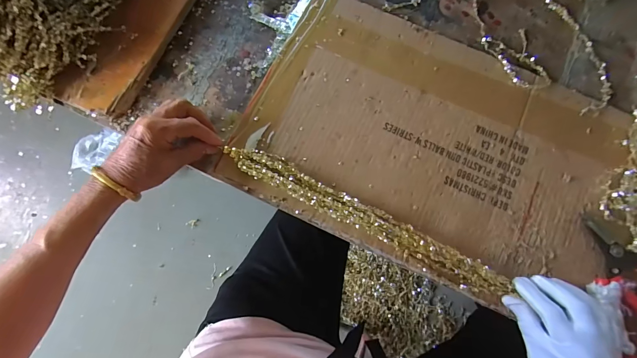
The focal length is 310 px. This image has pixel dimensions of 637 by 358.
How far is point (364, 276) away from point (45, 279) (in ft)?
2.42

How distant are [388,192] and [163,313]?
0.82 metres

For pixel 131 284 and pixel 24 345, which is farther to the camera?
pixel 131 284

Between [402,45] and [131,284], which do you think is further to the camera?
[131,284]

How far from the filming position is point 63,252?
0.927ft

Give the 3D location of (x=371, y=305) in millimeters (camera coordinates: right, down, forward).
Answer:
(148, 353, 868)

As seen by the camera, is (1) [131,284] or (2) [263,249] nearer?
(2) [263,249]

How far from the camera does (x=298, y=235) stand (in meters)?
0.46

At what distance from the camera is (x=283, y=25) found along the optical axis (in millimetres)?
415

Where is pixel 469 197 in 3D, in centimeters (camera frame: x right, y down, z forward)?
(17.9, 2.1, 36.7)

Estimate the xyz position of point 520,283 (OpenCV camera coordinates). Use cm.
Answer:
(21.9, 11.4, 33.7)

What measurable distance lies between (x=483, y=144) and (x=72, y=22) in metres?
0.51

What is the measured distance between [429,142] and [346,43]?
16.7 cm

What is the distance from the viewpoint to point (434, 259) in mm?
340

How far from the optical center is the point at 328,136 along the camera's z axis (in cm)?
38.1

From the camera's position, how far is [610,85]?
398mm

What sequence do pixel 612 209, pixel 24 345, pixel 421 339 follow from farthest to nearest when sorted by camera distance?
pixel 421 339
pixel 612 209
pixel 24 345

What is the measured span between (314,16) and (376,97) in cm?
14.0

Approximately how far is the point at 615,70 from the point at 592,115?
84 millimetres

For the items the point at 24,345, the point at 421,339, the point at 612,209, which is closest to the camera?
the point at 24,345

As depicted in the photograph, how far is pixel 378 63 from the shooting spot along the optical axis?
1.311 feet

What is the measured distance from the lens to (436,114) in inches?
15.16

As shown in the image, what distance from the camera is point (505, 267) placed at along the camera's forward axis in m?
0.35
